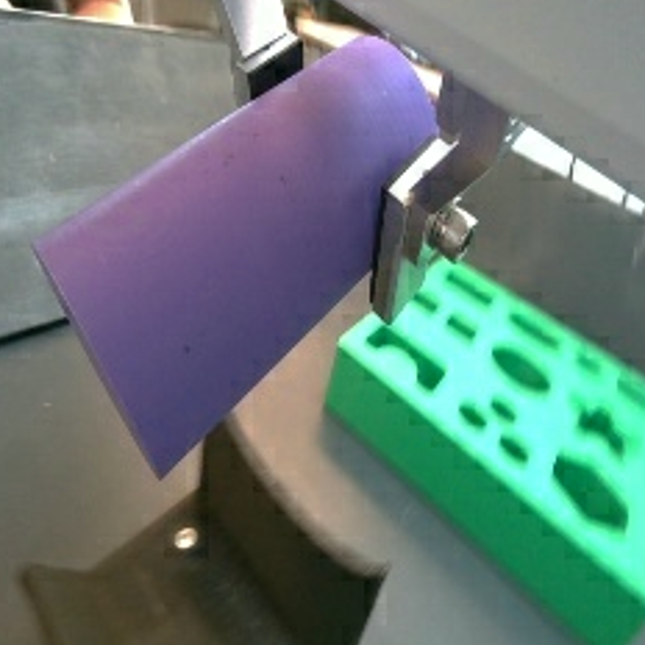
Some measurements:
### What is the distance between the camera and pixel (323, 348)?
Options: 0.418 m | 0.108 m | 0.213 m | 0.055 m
0.418 m

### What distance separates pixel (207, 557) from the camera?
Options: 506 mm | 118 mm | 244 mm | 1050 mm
244 mm

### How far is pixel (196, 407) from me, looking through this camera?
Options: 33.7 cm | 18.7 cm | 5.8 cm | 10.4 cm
10.4 cm

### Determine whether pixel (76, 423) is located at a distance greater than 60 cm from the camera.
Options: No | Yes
No

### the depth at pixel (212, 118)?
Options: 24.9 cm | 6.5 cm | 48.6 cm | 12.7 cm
48.6 cm

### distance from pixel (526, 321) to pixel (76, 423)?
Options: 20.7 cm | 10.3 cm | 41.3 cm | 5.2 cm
41.3 cm

